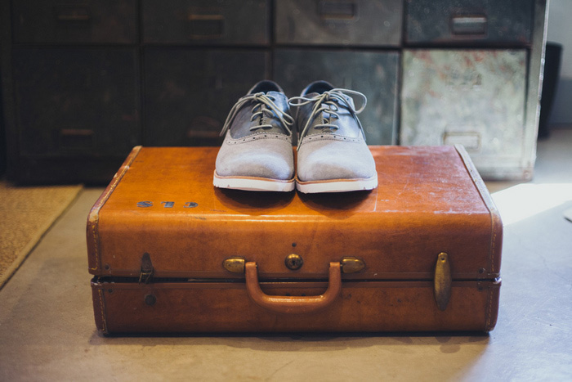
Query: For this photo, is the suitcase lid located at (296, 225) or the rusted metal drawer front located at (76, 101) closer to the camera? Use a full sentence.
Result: Of the two, the suitcase lid located at (296, 225) and the rusted metal drawer front located at (76, 101), the one nearest the camera is the suitcase lid.
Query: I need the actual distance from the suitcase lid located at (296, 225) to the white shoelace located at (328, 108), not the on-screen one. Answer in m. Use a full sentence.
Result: The estimated distance from the white shoelace located at (328, 108) to the suitcase lid located at (296, 225) is 0.214 m.
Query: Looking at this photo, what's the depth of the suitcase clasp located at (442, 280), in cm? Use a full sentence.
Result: The distance from the camera to the suitcase clasp located at (442, 280) is 113.6 cm.
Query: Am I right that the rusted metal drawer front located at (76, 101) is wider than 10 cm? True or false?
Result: true
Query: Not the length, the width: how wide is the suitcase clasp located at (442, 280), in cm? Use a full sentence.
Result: The width across the suitcase clasp located at (442, 280) works out to 2.2 cm.
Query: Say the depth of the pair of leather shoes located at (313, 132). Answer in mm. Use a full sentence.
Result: The pair of leather shoes located at (313, 132) sits 1247 mm from the camera.
